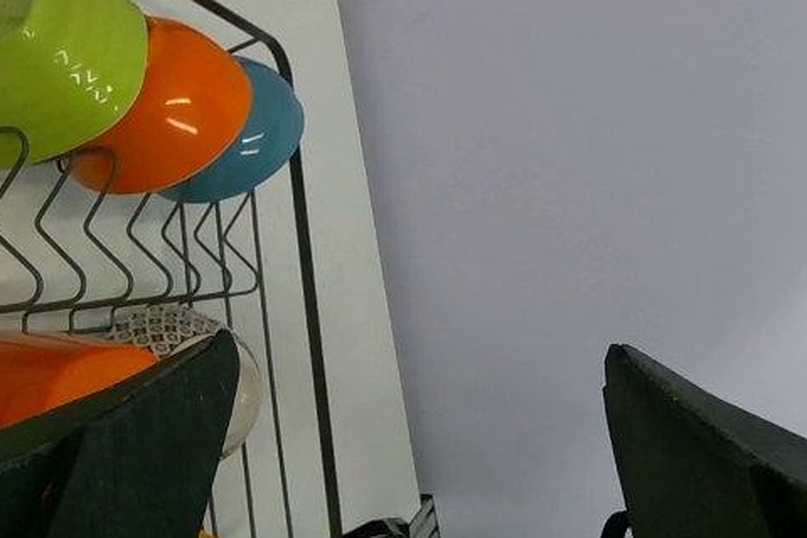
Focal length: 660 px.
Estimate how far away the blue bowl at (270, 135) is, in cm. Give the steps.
Real span ≈ 9.5 cm
Edge pixels: (210, 200), (282, 78)
Span in the image = √((282 - 210)² + (200 - 78)²) = 142 px
Distance from the camera = focal length · real span / span in the image = 660 · 9.5 / 142 = 44.2 cm
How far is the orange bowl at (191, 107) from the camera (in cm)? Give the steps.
Real span ≈ 9.7 cm
Edge pixels: (130, 192), (212, 41)
Span in the image = √((212 - 130)² + (192 - 41)²) = 172 px
Distance from the camera = focal length · real span / span in the image = 660 · 9.7 / 172 = 37.2 cm
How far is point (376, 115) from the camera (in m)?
0.890
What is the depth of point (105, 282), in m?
0.434
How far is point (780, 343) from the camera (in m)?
0.779
